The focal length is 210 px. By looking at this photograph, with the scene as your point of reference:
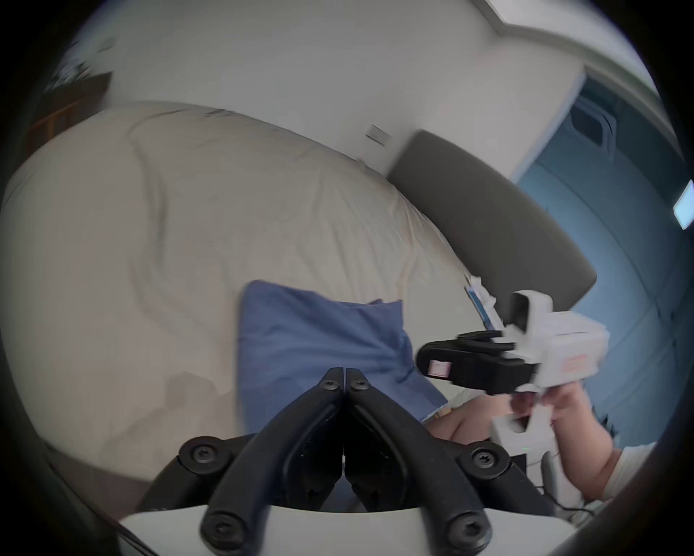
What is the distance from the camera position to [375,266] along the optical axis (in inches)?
17.83

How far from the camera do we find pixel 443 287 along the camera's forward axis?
60.3cm

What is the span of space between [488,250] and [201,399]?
111.3cm

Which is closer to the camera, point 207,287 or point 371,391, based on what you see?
point 371,391

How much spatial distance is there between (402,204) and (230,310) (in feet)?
3.529

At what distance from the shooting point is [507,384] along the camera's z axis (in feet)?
0.457

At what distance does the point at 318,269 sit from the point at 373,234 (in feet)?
0.902

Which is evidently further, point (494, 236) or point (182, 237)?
point (494, 236)

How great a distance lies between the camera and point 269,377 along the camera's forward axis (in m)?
0.187

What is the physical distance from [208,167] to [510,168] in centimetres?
133.2

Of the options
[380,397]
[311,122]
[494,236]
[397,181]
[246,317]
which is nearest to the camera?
[380,397]

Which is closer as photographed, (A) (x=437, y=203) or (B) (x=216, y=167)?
(B) (x=216, y=167)

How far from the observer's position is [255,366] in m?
0.188

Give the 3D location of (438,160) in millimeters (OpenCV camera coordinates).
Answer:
(589, -766, 1109)

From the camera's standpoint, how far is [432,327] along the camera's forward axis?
420 mm

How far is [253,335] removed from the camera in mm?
205

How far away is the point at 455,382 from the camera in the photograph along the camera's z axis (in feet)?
0.570

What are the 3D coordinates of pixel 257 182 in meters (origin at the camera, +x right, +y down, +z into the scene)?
(-0.222, -0.237, 0.442)

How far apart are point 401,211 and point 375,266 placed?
62.6cm

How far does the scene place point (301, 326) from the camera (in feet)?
0.791

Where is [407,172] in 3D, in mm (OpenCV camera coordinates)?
(441, -775, 1333)

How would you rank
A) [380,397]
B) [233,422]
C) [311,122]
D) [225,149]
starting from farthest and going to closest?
[311,122]
[225,149]
[233,422]
[380,397]

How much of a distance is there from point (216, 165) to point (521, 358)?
67.4cm
